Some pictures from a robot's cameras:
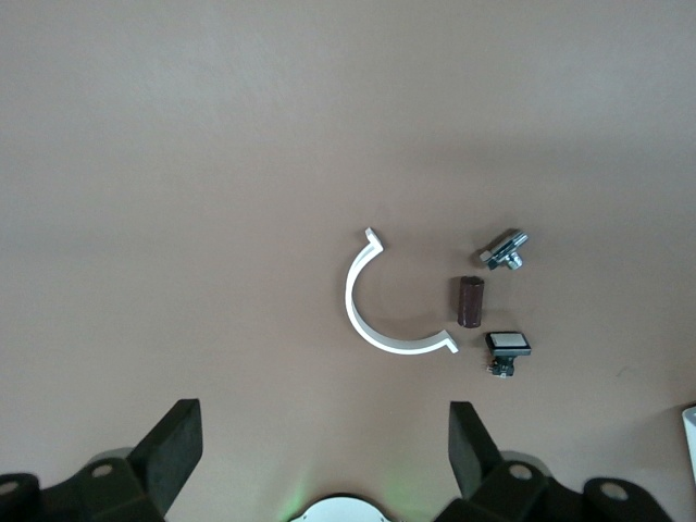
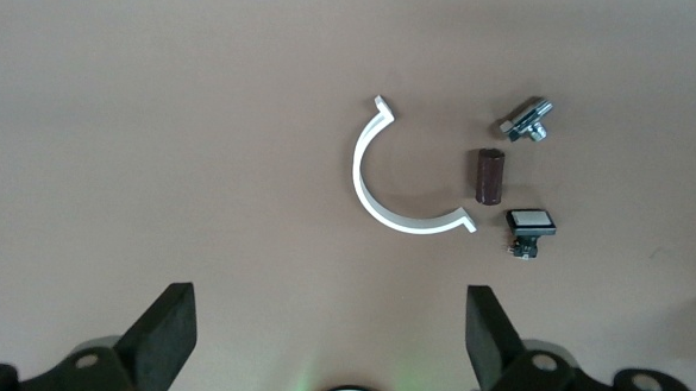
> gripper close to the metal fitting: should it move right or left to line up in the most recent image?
right
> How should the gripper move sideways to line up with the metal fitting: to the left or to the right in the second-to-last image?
right
